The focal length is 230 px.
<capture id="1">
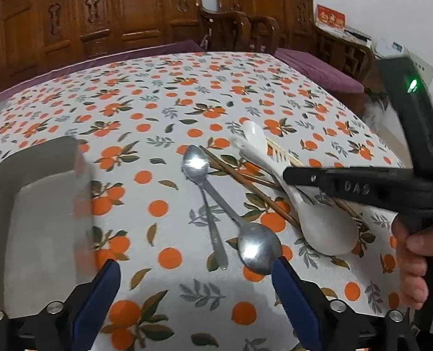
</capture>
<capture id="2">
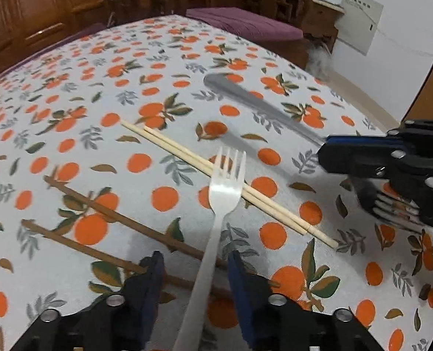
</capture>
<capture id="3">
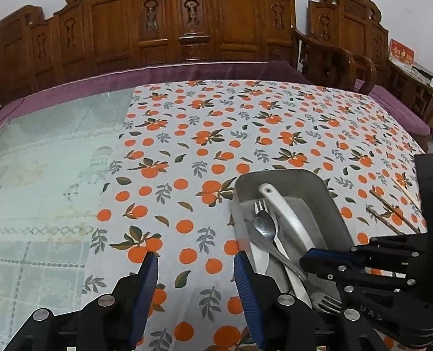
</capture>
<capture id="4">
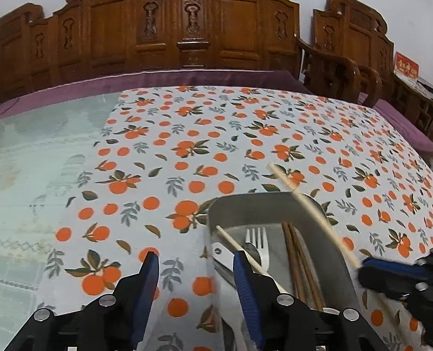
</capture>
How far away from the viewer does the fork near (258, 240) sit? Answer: around 9.0 inches
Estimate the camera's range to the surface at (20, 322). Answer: around 5.4 inches
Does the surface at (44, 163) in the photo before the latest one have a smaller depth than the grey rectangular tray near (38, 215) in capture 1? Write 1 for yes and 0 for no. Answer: 0
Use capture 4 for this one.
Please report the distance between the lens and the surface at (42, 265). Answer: around 7.7 inches
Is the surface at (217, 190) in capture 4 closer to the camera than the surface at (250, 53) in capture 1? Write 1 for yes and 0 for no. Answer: 1
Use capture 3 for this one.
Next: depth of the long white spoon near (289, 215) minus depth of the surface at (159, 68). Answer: around -31.0 inches
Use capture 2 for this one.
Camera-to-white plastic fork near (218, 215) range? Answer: around 6.2 inches
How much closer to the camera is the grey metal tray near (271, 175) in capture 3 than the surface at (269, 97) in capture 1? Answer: 5.8 inches
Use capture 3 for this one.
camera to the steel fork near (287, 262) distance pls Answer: around 9.2 inches
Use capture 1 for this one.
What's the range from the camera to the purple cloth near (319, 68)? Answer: around 39.5 inches
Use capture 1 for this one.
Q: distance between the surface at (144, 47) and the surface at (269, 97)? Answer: around 38.2 inches
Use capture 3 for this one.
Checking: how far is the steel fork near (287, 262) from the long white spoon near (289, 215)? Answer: around 2.3 inches
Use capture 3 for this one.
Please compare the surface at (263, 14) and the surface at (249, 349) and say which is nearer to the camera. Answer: the surface at (249, 349)
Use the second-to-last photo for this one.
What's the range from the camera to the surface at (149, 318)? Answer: around 7.8 inches
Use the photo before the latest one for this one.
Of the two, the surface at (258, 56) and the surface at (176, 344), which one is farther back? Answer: the surface at (258, 56)
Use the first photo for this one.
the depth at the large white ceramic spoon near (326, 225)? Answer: around 7.7 inches
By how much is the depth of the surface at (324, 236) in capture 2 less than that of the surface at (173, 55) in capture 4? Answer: 36.4 inches
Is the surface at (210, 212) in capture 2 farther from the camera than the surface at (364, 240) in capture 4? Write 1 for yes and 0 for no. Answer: 0
